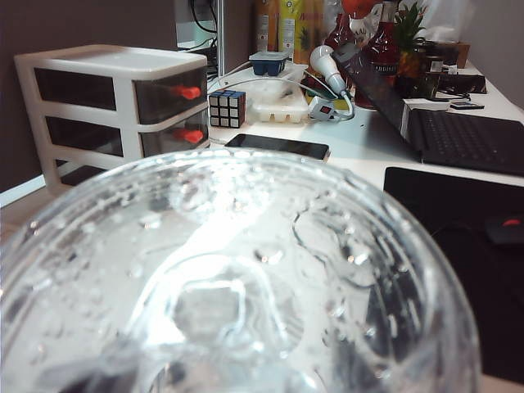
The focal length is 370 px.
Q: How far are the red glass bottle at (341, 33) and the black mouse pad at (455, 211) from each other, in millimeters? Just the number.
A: 696
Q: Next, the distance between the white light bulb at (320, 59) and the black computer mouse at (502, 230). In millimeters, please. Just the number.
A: 617
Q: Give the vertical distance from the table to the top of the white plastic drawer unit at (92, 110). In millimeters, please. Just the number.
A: 160
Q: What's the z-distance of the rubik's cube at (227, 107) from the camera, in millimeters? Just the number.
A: 691
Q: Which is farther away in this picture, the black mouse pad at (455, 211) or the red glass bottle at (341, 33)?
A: red glass bottle
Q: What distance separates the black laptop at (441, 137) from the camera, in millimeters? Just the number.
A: 656
